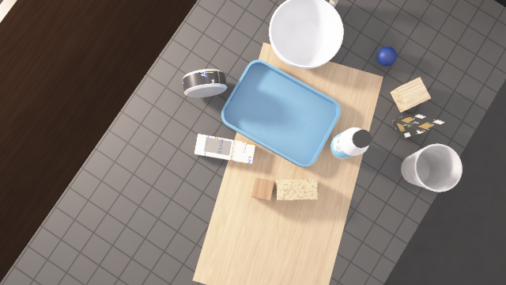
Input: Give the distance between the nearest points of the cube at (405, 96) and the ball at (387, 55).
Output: 4.9 cm
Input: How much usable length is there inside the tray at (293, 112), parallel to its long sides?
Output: 20.4 cm
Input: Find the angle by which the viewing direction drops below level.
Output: 84°
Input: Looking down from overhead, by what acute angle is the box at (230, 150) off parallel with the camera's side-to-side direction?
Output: 10°
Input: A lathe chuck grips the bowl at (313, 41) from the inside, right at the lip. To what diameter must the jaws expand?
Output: 14.1 cm
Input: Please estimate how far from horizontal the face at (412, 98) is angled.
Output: 0°
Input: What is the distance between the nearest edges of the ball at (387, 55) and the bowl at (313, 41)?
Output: 8.4 cm
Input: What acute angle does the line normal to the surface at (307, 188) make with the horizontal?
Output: 90°
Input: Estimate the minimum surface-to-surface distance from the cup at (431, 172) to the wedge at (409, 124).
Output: 2.6 cm
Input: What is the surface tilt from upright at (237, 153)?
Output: 90°
